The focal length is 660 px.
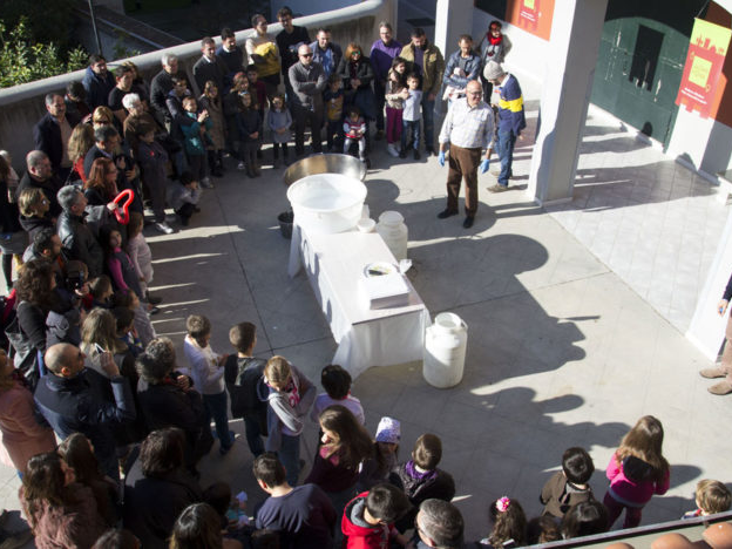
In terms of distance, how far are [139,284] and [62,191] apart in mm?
1172

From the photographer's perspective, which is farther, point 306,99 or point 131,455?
point 306,99

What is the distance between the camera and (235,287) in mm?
7608

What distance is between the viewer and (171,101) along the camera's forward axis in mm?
8550

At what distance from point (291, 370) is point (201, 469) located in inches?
57.7

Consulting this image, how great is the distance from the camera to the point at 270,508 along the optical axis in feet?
12.2

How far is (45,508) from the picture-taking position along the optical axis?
3609mm

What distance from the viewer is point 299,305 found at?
7.34m

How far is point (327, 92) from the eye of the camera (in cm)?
956

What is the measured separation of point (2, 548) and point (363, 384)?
319cm

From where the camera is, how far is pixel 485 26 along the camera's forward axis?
1385 centimetres

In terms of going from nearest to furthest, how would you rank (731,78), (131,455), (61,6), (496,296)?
(131,455)
(496,296)
(731,78)
(61,6)

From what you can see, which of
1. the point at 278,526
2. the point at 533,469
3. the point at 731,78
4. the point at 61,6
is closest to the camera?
the point at 278,526

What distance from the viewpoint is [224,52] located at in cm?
959

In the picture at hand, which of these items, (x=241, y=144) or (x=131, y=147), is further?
(x=241, y=144)

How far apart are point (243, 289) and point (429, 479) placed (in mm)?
3934

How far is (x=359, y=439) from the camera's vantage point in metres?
4.32

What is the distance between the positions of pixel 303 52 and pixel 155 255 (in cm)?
352

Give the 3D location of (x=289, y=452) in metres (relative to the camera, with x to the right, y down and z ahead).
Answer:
(-0.58, 1.33, 4.97)

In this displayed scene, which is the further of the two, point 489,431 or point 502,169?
point 502,169

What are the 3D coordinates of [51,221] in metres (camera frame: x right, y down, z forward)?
(-2.90, -0.49, 6.07)

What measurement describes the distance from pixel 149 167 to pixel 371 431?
167 inches

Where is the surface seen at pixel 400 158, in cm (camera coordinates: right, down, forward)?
(54, -180, 1032)
